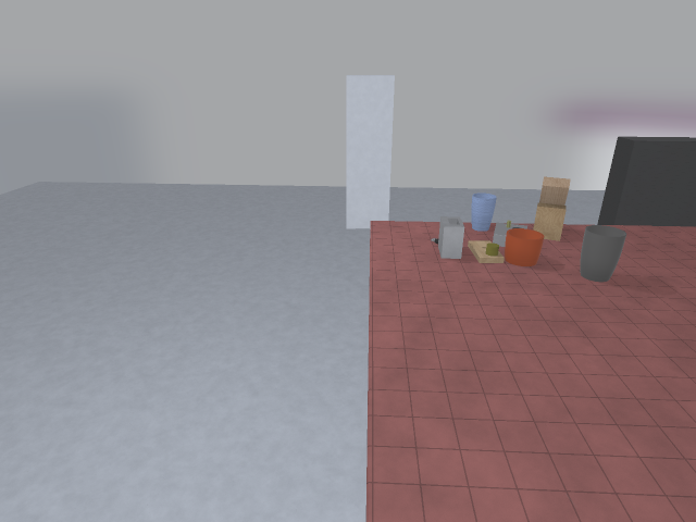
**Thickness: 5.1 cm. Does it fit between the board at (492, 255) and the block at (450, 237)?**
no

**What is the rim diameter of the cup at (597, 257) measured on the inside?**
around 6.8 cm

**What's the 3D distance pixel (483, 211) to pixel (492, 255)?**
around 20.5 cm

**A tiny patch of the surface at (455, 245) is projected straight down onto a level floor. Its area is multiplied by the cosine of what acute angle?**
around 90 degrees

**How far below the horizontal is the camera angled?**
around 23 degrees

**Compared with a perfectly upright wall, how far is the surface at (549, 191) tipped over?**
around 36 degrees

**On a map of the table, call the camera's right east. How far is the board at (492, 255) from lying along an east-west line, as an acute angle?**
around 90 degrees

